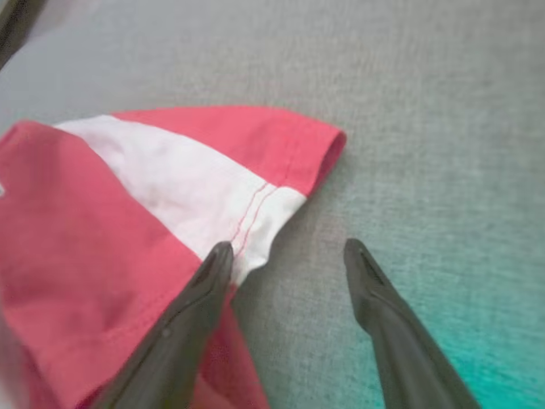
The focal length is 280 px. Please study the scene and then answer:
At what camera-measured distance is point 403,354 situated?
2.42 inches

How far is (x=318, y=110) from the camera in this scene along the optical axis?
12.6cm

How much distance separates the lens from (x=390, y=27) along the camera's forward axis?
0.126 metres

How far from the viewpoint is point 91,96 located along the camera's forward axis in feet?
0.768

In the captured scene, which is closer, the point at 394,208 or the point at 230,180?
the point at 394,208

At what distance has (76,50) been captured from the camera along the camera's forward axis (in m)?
0.292

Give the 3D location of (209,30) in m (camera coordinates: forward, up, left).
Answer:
(0.191, 0.112, 0.041)

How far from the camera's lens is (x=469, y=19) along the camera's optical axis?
0.363ft

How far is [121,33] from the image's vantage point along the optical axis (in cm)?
25.6

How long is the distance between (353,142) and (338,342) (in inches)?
2.97

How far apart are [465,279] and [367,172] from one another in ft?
0.160

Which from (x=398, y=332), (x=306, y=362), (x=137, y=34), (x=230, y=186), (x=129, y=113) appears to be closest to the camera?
(x=398, y=332)

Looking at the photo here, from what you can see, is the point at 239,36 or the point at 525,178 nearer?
the point at 525,178

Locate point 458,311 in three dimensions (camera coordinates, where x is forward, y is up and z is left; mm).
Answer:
(79, -32, -56)

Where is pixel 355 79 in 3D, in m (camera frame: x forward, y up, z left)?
(0.123, 0.054, -0.036)

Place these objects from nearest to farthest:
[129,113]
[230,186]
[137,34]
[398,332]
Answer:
[398,332]
[230,186]
[129,113]
[137,34]

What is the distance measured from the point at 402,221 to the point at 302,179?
0.126 feet

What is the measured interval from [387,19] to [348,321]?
132 mm

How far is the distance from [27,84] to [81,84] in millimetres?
136

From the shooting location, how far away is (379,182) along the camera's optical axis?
0.102 meters

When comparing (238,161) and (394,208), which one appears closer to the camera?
(394,208)

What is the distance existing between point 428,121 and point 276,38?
97 millimetres

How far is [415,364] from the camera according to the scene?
0.058 metres
